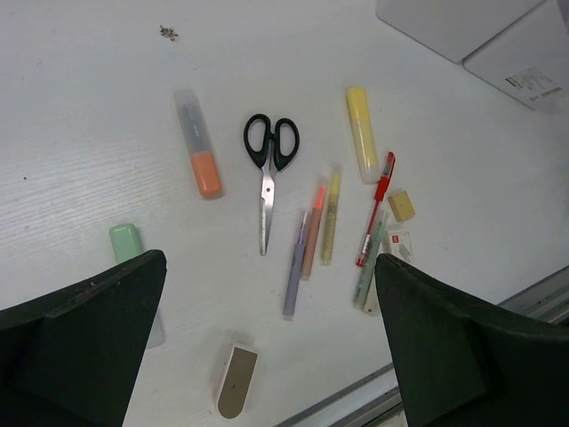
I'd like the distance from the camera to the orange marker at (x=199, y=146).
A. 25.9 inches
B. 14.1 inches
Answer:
B
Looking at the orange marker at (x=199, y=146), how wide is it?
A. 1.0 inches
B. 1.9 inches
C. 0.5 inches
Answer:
A
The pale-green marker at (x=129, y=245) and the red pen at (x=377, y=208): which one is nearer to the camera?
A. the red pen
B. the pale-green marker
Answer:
B
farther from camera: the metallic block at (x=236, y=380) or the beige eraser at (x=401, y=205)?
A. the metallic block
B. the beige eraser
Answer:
B
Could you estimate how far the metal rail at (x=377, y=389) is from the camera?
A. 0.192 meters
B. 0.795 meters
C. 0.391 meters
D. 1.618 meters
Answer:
C
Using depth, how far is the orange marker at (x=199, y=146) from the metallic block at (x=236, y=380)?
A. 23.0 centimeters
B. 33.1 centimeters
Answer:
A
